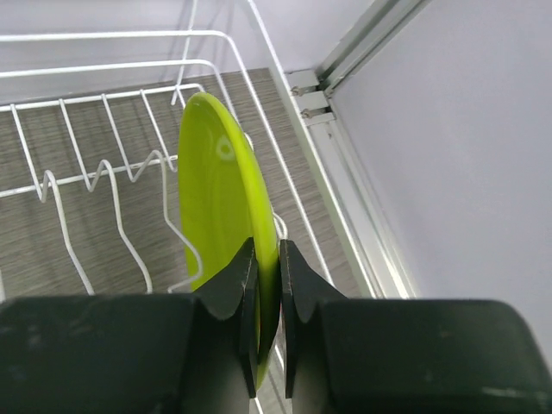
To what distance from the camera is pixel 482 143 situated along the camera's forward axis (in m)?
0.316

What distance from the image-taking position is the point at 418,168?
0.380 meters

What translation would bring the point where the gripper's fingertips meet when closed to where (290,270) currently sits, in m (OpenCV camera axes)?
(0.007, 0.001, -0.047)

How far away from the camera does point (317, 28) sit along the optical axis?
1.111 ft

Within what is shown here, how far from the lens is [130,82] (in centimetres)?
28.3

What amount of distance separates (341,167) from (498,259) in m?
0.187

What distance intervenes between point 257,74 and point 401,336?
36.1cm

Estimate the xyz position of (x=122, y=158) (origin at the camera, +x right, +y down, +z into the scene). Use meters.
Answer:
(-0.127, -0.040, 0.275)

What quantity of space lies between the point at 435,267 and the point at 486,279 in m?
0.057

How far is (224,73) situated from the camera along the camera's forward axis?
337 mm

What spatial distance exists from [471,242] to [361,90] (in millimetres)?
214

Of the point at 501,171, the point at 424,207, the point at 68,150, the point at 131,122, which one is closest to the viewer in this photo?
the point at 68,150

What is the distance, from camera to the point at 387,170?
0.417m

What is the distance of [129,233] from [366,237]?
0.800 feet

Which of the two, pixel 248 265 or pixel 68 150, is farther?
pixel 68 150

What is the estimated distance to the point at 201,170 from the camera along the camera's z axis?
210 mm

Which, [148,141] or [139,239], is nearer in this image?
[139,239]

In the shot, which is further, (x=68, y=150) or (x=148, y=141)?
(x=148, y=141)

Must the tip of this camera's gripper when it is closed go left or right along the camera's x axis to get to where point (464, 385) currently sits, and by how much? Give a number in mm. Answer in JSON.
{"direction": "right", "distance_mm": 19}

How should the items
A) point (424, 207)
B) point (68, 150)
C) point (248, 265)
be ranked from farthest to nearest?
point (424, 207) > point (68, 150) > point (248, 265)

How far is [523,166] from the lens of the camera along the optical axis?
0.294 metres

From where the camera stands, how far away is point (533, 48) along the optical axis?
0.263 meters

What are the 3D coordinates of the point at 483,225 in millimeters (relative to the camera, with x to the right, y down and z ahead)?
(210, 19, 340)

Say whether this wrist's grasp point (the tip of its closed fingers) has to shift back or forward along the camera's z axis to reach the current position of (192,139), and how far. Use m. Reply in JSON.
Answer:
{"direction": "forward", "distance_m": 0.051}

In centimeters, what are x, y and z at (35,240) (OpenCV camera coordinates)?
(-17.1, 2.4, 23.7)

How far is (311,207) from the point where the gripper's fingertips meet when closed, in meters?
0.199

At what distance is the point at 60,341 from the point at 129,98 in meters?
0.298
